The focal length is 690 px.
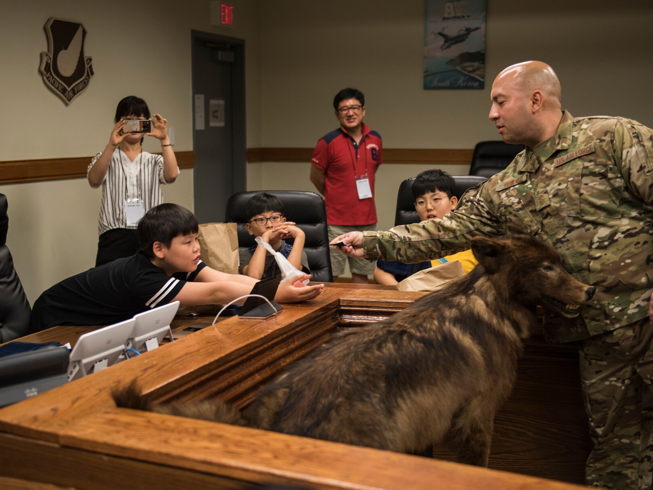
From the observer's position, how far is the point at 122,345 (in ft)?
5.86

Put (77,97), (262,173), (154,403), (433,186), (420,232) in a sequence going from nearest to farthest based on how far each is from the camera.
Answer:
(154,403)
(420,232)
(433,186)
(77,97)
(262,173)

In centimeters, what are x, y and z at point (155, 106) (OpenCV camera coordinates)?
(-142, -116, 576)

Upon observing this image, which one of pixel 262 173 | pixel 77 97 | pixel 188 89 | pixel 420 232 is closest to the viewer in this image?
pixel 420 232

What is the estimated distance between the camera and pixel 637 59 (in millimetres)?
6548

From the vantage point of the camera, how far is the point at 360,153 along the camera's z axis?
546 cm

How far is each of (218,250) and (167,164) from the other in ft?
5.12

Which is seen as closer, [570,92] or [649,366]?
[649,366]

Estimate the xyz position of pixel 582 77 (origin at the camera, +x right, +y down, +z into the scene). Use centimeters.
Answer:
(250, -163, 668)

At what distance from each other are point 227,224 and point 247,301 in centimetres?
116

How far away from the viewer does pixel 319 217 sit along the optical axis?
3890mm

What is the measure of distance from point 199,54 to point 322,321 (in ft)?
16.0

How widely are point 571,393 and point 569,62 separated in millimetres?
5233

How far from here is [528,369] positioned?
227 centimetres

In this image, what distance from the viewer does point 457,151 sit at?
706 centimetres

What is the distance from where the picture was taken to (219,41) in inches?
266

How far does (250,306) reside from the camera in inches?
80.3

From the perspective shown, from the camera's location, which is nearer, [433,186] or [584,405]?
[584,405]

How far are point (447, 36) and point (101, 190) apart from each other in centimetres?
384

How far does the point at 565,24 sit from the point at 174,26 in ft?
12.2

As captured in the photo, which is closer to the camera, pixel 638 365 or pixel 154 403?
pixel 154 403

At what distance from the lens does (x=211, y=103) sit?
6.77m

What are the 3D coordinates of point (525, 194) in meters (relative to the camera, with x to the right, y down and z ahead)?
(0.62, -0.16, 2.14)
